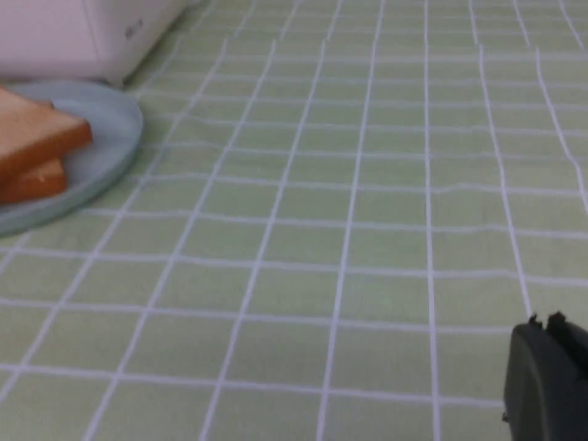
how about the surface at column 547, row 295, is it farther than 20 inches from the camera no
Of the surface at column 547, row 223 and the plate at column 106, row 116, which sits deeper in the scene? plate at column 106, row 116
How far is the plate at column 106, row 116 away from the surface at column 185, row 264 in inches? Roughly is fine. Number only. 7
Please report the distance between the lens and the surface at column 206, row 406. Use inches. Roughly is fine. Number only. 10
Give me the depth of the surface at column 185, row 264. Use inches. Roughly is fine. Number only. 12
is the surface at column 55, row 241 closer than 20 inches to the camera yes
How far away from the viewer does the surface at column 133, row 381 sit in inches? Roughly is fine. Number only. 10
